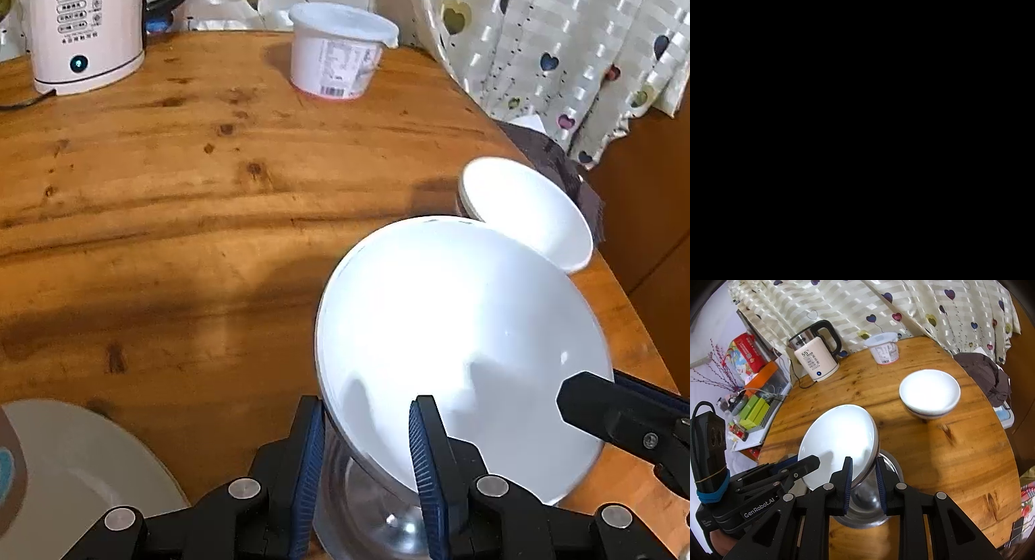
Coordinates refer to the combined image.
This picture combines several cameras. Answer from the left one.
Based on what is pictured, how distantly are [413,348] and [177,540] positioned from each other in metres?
0.113

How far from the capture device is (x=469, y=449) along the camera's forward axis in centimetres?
8.9

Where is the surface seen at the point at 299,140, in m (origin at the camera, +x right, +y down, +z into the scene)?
(-0.042, -0.127, 0.362)

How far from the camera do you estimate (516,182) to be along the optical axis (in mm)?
308

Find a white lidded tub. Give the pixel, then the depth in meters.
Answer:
[339, 54], 0.372 meters

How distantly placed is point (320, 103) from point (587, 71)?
703mm

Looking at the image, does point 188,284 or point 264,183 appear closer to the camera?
point 188,284

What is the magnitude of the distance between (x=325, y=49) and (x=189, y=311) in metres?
0.292

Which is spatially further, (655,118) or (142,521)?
(655,118)

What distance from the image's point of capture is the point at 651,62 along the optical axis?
621 mm

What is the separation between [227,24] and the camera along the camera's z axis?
51.1 centimetres

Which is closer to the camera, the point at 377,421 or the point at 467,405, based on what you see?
the point at 377,421

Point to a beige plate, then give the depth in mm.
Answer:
(49, 526), 125 mm

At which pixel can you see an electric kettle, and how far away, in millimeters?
(96, 20), 306 millimeters

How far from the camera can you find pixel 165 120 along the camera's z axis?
1.128 ft

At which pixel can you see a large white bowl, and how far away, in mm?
(461, 350), 164 mm

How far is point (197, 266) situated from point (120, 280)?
5.2cm

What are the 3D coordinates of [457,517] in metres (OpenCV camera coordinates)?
(0.021, 0.046, 0.068)

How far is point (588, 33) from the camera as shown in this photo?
0.662 m

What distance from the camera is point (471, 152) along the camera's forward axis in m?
0.423

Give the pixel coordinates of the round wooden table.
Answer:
[130,229]

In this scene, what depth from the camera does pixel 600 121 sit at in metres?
0.791
